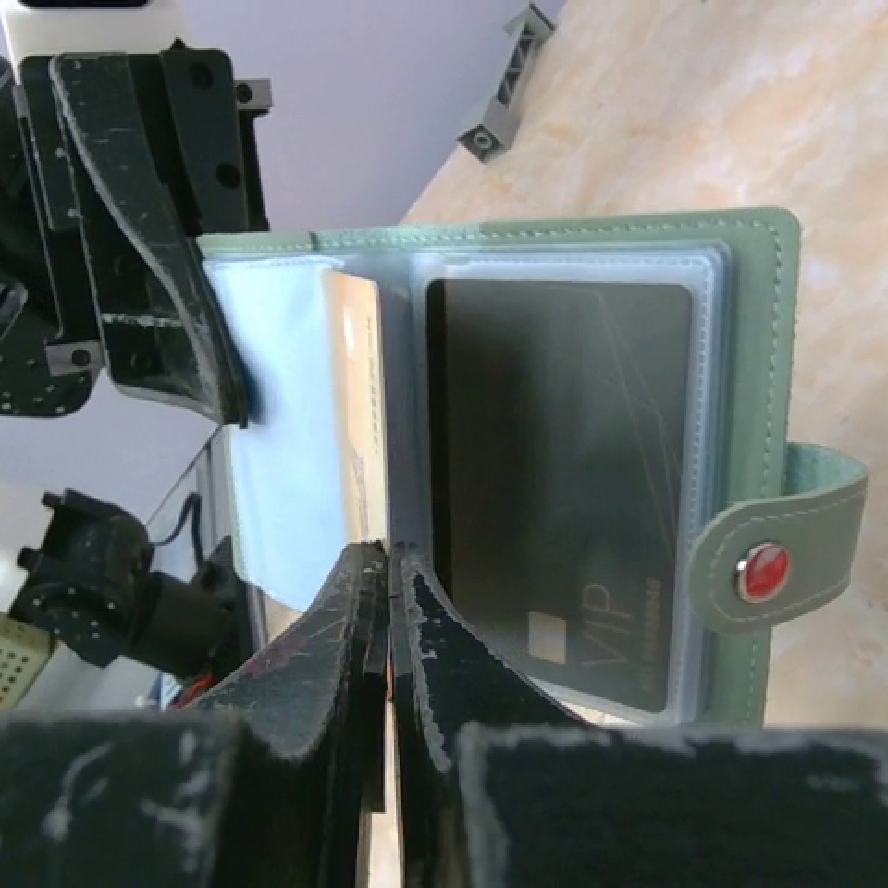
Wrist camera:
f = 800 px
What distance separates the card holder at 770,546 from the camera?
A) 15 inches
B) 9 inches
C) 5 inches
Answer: C)
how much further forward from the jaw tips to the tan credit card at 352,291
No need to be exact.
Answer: 2 inches.
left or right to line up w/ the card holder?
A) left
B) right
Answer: B)
